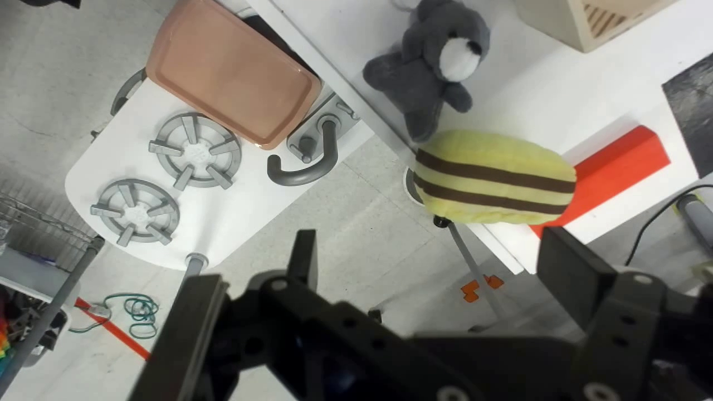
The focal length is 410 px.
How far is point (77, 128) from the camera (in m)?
1.109
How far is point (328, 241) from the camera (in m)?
1.365
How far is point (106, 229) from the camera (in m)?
0.732
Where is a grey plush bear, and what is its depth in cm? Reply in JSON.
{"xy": [416, 74], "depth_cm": 20.1}
